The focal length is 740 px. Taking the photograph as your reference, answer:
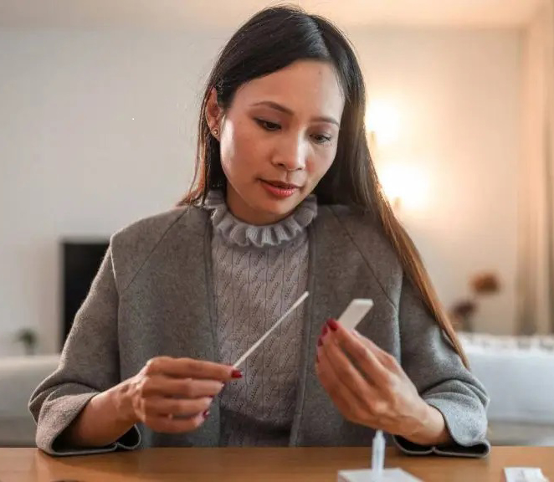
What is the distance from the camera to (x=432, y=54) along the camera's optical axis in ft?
14.4

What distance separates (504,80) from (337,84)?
3764 mm

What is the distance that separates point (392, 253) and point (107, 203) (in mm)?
3511

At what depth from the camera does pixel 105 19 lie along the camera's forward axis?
4.25 m

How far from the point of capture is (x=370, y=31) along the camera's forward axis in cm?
442

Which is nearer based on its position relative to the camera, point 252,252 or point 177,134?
point 252,252

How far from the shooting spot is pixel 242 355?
38.4 inches

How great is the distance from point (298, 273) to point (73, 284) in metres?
3.46

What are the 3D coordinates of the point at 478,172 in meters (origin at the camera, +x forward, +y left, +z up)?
(4.38, -1.19, 0.40)

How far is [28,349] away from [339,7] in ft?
8.57

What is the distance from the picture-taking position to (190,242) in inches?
39.6

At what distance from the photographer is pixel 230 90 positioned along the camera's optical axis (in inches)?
37.1

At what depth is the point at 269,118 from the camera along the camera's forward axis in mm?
875

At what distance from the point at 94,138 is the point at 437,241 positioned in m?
2.10

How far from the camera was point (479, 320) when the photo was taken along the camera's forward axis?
14.1 ft

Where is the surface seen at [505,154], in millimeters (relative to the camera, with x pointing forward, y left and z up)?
(4383, -1361, 515)

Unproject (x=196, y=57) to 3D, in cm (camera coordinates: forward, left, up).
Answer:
(440, 48, 110)

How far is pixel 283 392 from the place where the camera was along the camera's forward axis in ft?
3.18

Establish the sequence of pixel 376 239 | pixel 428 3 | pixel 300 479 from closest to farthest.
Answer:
pixel 300 479 < pixel 376 239 < pixel 428 3

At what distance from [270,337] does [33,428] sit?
480 mm

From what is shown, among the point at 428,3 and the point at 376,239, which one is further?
the point at 428,3

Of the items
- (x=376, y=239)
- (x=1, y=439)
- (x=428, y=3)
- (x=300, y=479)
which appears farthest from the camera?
(x=428, y=3)
